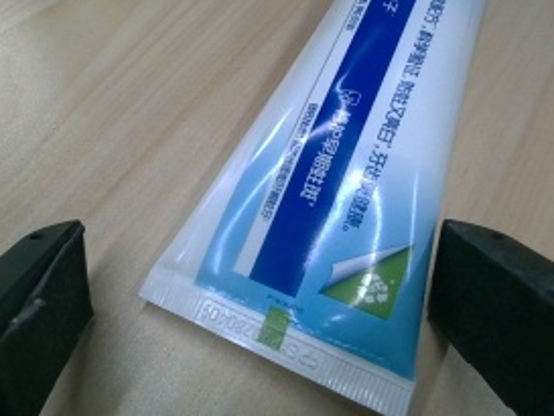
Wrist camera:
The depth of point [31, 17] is 144 mm.
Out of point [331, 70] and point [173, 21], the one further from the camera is point [173, 21].
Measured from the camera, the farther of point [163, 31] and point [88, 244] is point [163, 31].
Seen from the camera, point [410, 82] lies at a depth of 127 mm.
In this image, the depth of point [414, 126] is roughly 120 mm.
